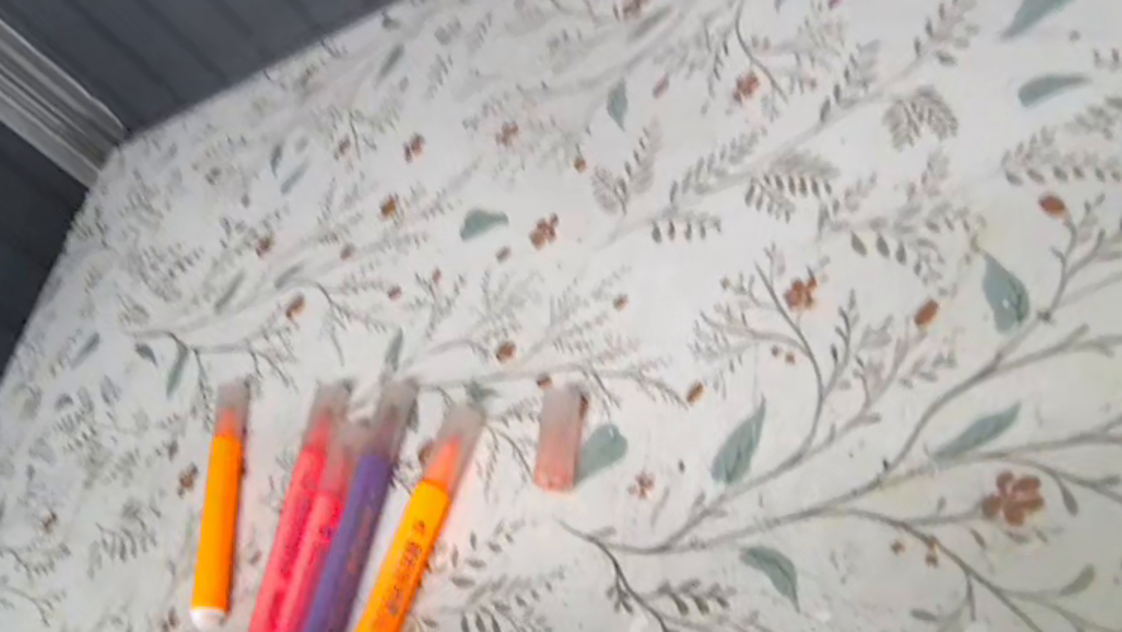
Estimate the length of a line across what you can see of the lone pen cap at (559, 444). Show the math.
True size ≈ 4.0 cm
Opposite edges: (554, 491), (566, 384)
Size in the image = √((566 − 554)² + (491 − 384)²) = 108 px
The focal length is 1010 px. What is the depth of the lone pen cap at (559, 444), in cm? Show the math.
Depth = focal length × true size / size in the image = 1010 × 4.0 / 108 = 37.4 cm
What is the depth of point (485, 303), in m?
0.471
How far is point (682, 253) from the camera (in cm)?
41.2
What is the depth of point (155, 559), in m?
0.525
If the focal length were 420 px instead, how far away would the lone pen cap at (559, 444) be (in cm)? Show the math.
Depth = focal length × true size / size in the image = 420 × 4.0 / 108 = 15.6 cm
